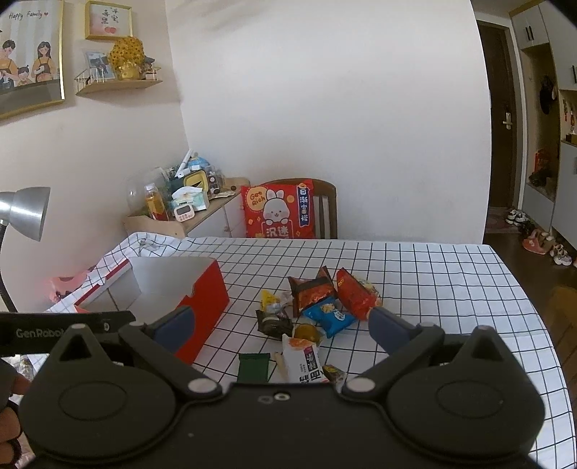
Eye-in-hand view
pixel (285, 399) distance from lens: 5.3 cm
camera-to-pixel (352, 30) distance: 88.5 cm
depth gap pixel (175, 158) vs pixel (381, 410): 124.0 cm
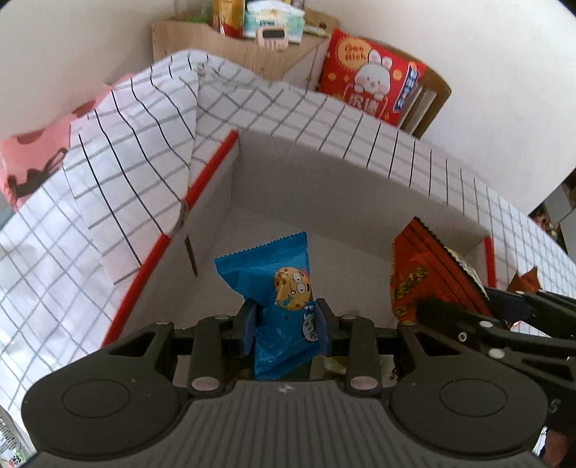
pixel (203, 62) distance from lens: 39.8 cm
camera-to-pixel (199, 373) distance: 6.1 cm
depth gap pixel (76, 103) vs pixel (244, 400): 30.5 cm
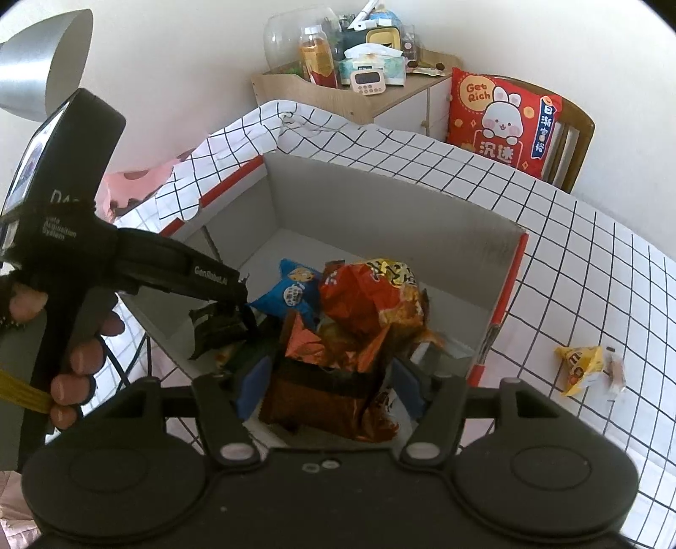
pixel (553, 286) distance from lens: 28.4 cm
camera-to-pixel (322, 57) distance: 52.9 cm
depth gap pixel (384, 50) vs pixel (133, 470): 55.0 cm
